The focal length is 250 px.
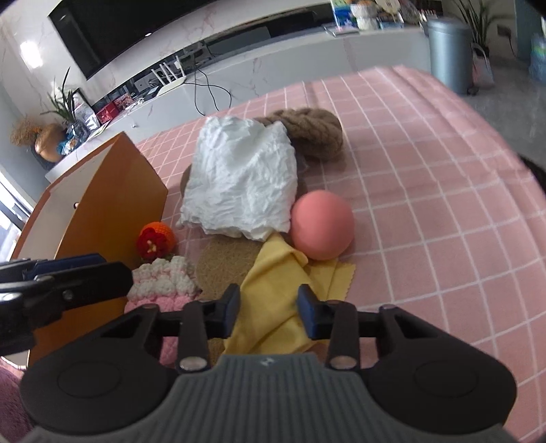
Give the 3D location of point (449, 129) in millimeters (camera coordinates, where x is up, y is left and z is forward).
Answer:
(130, -233, 250)

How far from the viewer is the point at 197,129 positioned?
46.4 cm

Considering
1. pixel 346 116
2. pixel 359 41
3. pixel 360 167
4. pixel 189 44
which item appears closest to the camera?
pixel 360 167

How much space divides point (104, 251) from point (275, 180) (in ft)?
0.578

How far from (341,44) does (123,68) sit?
55.82 inches

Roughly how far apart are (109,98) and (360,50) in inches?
69.08

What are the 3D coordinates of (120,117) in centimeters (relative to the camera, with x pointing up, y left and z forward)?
(76.1, 100.5, 138.9)

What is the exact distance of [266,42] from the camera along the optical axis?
1224mm

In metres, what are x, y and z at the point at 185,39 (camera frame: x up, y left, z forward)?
(1.180, 0.521, 1.186)

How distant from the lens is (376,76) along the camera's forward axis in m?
0.385

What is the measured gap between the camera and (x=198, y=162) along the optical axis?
23.4 cm

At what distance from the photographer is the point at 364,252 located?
20.3 cm

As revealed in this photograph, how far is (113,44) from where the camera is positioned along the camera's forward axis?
1051 millimetres

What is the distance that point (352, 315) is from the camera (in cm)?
8.9

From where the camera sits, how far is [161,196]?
340mm

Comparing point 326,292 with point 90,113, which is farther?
point 90,113

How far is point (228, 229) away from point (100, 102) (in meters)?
2.066

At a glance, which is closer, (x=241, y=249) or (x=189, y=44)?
(x=241, y=249)

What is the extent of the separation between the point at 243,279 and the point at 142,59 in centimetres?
179.1

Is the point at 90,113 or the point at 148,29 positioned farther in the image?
the point at 90,113

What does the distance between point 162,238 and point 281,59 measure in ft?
4.117

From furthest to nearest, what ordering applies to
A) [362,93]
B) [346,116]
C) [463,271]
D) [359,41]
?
[359,41], [362,93], [346,116], [463,271]

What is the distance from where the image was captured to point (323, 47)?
3.398 ft
